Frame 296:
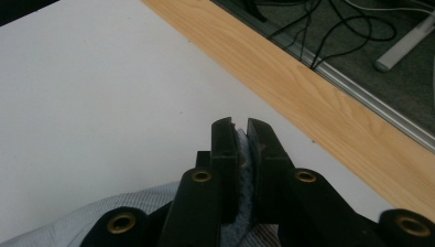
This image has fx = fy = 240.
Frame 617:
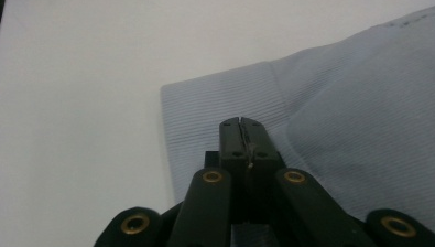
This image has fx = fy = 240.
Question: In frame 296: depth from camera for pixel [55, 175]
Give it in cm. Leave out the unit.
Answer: 22.7

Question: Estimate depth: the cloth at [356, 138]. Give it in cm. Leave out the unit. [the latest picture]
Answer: 9.2

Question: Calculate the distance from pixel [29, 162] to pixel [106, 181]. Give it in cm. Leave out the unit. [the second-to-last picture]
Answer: 8.3

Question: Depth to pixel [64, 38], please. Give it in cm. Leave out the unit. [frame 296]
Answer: 31.9

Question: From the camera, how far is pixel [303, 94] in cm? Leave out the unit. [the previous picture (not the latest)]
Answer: 30.5

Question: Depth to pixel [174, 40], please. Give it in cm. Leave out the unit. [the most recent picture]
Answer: 15.5

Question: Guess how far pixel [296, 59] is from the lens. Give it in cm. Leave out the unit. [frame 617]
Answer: 12.5

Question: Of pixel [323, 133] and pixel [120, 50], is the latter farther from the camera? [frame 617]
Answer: Yes

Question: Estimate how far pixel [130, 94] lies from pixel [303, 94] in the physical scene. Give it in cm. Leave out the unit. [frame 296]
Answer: 21.2

